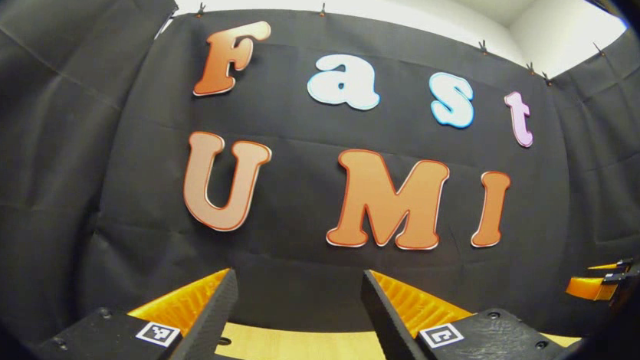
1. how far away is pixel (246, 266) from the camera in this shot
I'd estimate 75.0 centimetres.
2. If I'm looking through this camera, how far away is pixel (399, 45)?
That's 82.5 centimetres.
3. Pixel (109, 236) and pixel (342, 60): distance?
Straight line: 115.3 centimetres.
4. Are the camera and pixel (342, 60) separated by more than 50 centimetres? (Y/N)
Y
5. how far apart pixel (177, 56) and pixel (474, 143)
My estimate is 127.4 centimetres.
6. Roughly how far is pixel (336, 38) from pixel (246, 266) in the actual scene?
Best guess: 102.7 centimetres.
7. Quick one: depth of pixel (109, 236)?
Depth: 63.0 centimetres.
